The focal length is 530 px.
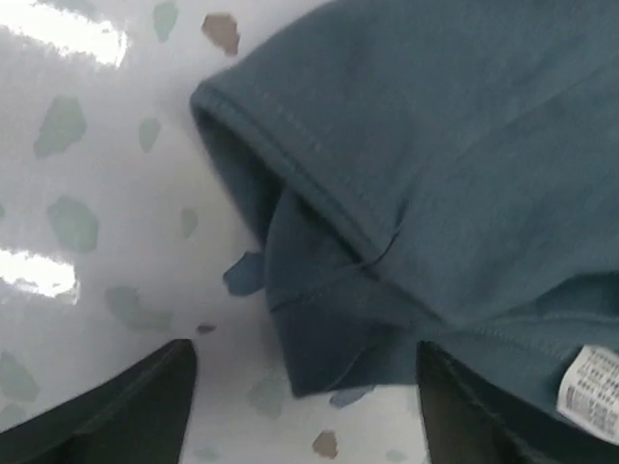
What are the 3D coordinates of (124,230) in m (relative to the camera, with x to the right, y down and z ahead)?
(-0.050, 0.000, 0.144)

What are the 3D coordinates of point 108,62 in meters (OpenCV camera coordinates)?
(-0.050, -0.042, 0.135)

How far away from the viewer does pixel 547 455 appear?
0.222 ft

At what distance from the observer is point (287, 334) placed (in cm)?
14.3

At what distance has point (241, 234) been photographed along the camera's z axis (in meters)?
0.151

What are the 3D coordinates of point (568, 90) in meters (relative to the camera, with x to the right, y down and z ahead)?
(0.068, -0.037, 0.136)

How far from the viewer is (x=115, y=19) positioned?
13.4cm

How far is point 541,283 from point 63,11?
14.2cm

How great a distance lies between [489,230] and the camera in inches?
5.57

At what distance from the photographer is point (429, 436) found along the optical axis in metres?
0.124

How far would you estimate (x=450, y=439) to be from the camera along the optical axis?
0.343 feet

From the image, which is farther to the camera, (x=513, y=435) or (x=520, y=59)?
(x=520, y=59)

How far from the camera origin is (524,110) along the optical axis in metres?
0.136

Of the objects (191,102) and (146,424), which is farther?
(191,102)

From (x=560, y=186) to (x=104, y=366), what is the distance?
5.41 inches

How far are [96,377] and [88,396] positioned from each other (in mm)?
53

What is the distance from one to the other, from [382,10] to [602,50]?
0.058 meters

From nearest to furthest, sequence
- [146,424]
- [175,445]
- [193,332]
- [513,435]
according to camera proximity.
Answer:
[513,435], [146,424], [175,445], [193,332]

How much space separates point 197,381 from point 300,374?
33 mm

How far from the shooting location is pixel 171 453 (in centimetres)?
12.2

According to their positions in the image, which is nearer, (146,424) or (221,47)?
(146,424)

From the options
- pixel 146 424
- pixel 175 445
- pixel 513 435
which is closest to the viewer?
pixel 513 435

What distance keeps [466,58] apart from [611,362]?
4.68 inches
